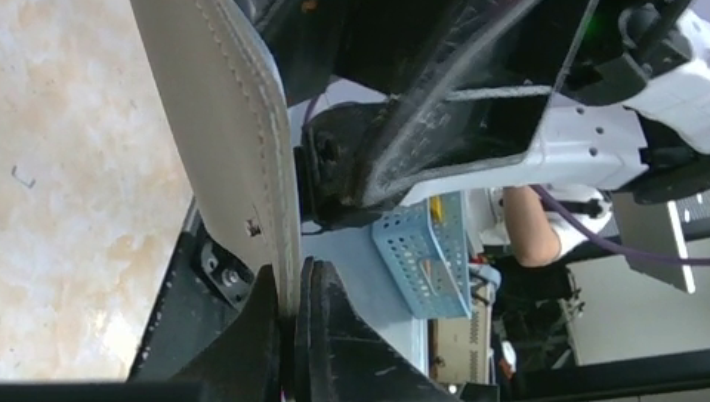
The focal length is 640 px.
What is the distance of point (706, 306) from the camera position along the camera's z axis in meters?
4.481

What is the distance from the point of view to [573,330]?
4814mm

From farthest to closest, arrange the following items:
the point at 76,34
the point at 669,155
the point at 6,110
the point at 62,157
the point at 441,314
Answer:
the point at 441,314 > the point at 669,155 > the point at 76,34 > the point at 62,157 > the point at 6,110

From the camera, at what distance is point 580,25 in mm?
184

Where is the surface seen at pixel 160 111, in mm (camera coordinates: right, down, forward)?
(-143, -65, 457)

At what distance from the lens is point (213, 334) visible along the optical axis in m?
0.454

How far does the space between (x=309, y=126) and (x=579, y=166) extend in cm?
20.8

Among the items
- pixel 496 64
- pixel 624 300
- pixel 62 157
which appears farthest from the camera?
pixel 624 300

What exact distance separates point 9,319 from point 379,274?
619 millimetres

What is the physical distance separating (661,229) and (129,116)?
900 mm

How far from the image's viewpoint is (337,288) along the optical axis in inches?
5.00

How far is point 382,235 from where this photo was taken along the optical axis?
0.873m

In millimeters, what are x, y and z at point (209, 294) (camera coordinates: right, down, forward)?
(-107, 69, 462)

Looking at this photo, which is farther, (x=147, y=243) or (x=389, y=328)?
(x=389, y=328)

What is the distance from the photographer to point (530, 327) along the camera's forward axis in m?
5.466

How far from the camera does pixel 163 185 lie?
0.440 m

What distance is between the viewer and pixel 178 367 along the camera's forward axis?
1.339 feet

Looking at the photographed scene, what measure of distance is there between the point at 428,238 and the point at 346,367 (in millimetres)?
783

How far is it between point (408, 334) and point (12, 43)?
72.4 centimetres

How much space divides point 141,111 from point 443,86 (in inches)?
12.79

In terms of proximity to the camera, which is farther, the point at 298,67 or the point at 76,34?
the point at 76,34

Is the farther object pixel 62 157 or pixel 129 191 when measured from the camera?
pixel 129 191

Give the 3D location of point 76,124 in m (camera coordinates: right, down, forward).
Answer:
(-0.166, -0.045, 0.367)
